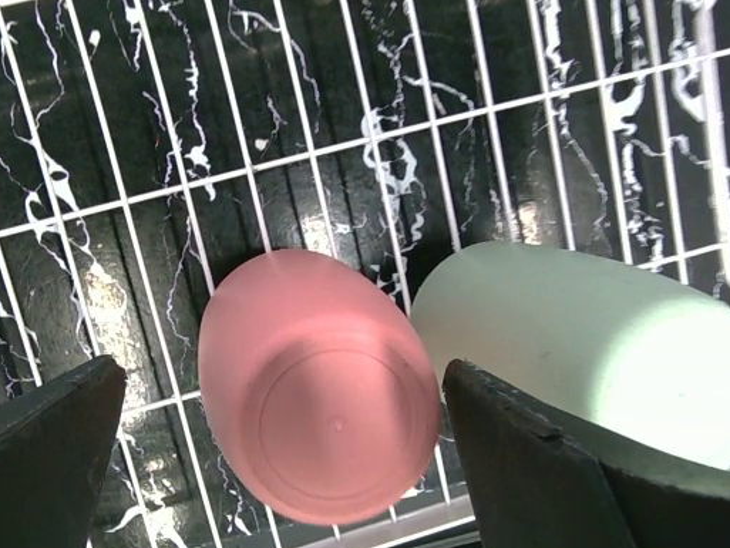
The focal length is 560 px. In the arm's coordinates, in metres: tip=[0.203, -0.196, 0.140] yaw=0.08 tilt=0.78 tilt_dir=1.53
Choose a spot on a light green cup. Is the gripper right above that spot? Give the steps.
Light green cup: pixel (584, 346)
Spot straight below the gripper: (286, 373)
Error right in the image ≈ 0.075 m
Error up in the image ≈ 0.009 m
Image right, in the arm's axes = (cos(yaw), sin(yaw)) = (cos(0.08), sin(0.08)) = (0.997, 0.080)
Image up, in the arm's axes = (-sin(yaw), cos(yaw)) = (-0.080, 0.997)
Move = error right × image right + error up × image up = 0.075 × (0.997, 0.080) + 0.009 × (-0.080, 0.997) = (0.074, 0.015) m
Target = tip + move = (0.203, -0.196) + (0.074, 0.015) = (0.277, -0.181) m
Distance to move = √(0.074² + 0.015²) = 0.076 m
Lined up (within 0.02 m)? 0.076 ≥ 0.02, so no
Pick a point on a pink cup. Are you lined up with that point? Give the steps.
Pink cup: pixel (318, 386)
Spot straight below the gripper: (286, 373)
Error right in the image ≈ 0.005 m
Error up in the image ≈ 0.002 m
Image right, in the arm's axes = (cos(yaw), sin(yaw)) = (cos(0.08), sin(0.08)) = (0.997, 0.080)
Image up, in the arm's axes = (-sin(yaw), cos(yaw)) = (-0.080, 0.997)
Move = error right × image right + error up × image up = 0.005 × (0.997, 0.080) + 0.002 × (-0.080, 0.997) = (0.005, 0.002) m
Target = tip + move = (0.203, -0.196) + (0.005, 0.002) = (0.208, -0.194) m
Distance to move = √(0.005² + 0.002²) = 0.005 m
Lined up (within 0.02 m)? 0.005 < 0.02, so yes
